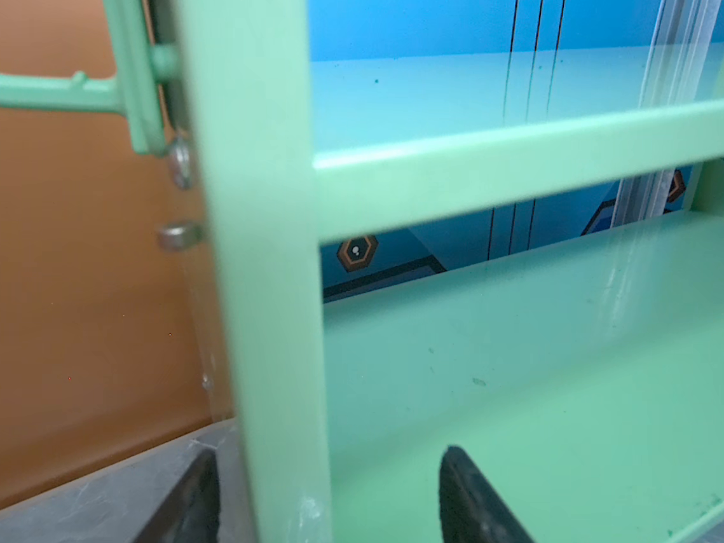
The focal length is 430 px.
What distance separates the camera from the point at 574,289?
1.064 ft

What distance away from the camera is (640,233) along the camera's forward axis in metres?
0.412

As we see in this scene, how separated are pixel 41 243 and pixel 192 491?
0.911 feet

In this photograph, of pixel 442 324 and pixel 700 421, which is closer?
pixel 700 421

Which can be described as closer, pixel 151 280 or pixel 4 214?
pixel 4 214

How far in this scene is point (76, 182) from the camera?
0.894ft

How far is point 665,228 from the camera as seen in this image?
42.1cm

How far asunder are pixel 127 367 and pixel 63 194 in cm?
14.1

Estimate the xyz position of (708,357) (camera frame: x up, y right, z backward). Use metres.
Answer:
(-0.044, 0.196, -0.264)

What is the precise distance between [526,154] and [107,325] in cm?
33.5

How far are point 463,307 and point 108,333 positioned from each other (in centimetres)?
26.8

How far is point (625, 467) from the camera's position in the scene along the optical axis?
0.661ft

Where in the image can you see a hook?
(1, 79)

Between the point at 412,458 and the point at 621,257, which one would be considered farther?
the point at 621,257

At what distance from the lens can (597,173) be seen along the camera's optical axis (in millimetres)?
97

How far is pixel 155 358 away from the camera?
0.354m

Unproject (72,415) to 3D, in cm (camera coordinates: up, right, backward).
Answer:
(-10.6, -23.1, -33.5)

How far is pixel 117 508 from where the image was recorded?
0.315 m
